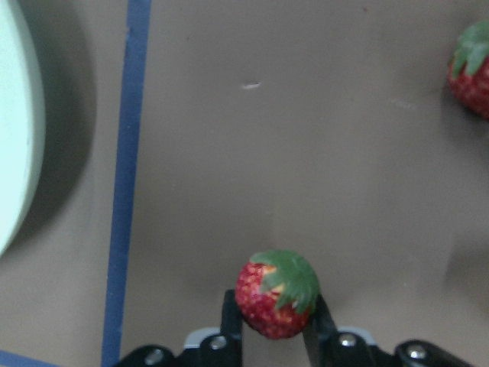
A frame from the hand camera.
Q: how much left or right till im lined up with the plate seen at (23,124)
A: Around 9.9 centimeters left.
Q: From the wrist camera's point of view, how high or low is the plate relative to the gripper's aim?
A: 8.3 centimeters up in the wrist view.
